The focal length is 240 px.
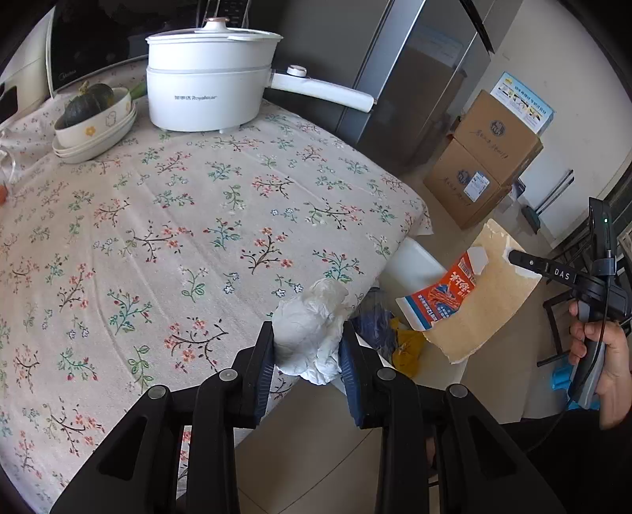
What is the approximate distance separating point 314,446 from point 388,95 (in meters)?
0.790

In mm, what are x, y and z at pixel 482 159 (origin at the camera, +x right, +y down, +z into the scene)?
(765, -473, 792)

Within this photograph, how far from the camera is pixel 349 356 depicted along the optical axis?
90 mm

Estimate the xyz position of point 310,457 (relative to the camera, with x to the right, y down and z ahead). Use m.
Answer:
(0.002, 0.396, 0.391)

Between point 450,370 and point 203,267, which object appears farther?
point 450,370

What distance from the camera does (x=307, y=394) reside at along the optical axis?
0.464m

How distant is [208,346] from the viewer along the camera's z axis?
180 millimetres

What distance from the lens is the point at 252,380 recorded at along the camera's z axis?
7.3cm

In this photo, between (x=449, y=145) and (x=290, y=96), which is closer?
(x=290, y=96)

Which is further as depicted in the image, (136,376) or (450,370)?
(450,370)

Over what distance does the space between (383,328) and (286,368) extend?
396 mm

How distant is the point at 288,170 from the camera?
32.7 cm

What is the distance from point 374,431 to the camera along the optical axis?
45.6 cm

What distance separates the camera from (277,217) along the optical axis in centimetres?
27.3

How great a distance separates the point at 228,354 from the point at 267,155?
28.5 centimetres

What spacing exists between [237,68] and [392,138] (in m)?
0.547

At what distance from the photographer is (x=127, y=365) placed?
147 millimetres
